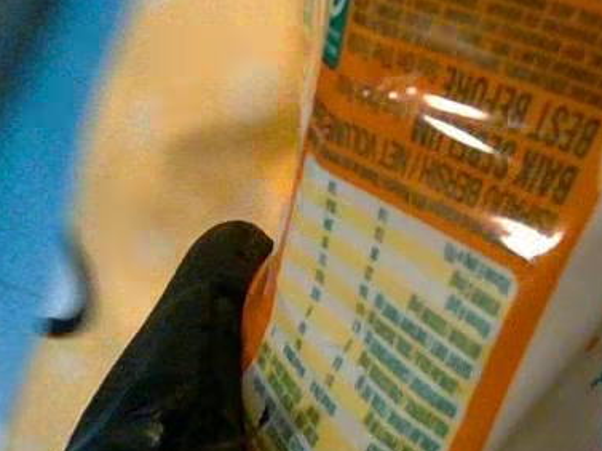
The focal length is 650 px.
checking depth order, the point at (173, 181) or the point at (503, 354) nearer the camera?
the point at (503, 354)
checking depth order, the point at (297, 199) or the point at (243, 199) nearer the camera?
the point at (297, 199)
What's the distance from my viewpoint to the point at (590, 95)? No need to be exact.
5 centimetres
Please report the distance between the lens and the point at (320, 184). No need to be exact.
6 centimetres
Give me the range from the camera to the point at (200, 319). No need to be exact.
7 centimetres
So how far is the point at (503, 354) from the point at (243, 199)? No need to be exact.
7 centimetres
